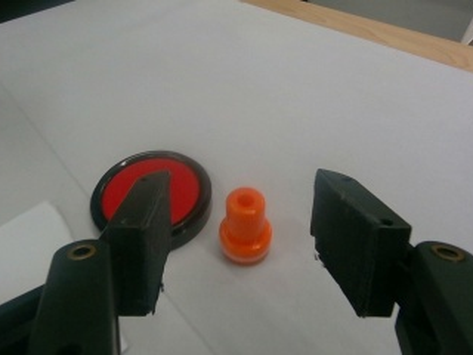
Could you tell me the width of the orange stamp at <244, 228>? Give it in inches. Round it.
1 inch
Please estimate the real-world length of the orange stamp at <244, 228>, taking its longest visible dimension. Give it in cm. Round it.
4 centimetres
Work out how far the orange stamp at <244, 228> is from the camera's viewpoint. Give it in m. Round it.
0.15 metres
